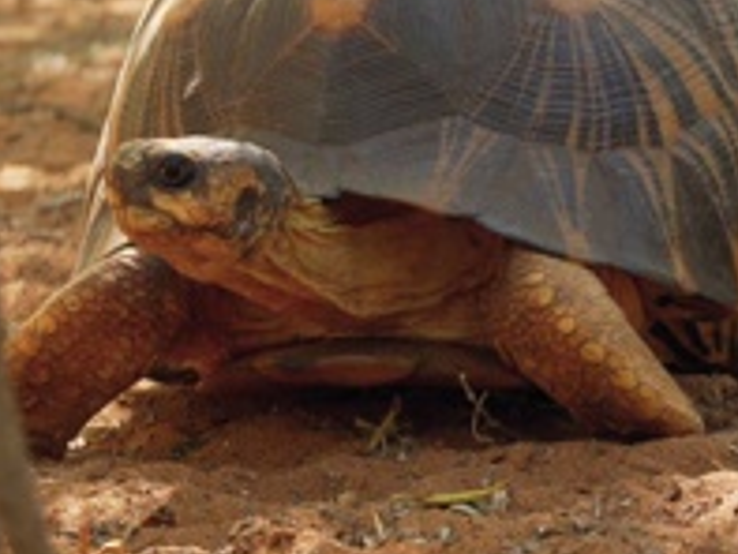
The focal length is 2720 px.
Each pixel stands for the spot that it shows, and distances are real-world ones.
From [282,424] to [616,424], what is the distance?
51 centimetres

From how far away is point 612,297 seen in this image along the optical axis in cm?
400

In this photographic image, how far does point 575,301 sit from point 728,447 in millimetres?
301

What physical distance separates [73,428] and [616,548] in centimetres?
97

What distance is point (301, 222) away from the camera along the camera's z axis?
12.4 feet

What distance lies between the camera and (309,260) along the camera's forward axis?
3819 mm

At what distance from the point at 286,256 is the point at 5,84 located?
284 cm

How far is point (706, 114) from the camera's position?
4.06 m

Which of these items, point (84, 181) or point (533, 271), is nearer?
point (533, 271)

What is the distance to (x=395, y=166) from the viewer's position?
3.79m

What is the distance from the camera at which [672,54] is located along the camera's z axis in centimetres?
404

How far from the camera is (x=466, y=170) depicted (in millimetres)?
3792

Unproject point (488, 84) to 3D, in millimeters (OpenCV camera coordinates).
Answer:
(169, -273, 3866)

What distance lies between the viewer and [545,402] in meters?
4.19

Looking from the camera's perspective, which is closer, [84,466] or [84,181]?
[84,466]

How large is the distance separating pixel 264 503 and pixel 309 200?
0.44 m

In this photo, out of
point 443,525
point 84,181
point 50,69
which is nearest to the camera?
point 443,525

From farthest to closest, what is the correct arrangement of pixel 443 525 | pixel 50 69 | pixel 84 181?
pixel 50 69, pixel 84 181, pixel 443 525

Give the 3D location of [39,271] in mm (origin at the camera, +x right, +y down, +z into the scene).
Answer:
(-577, -10, 4751)

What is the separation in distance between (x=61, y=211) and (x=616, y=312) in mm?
1687

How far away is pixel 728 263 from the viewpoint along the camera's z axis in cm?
402

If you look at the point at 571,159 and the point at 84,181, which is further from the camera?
the point at 84,181

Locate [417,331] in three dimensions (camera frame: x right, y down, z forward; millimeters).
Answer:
(70, 79, 3962)
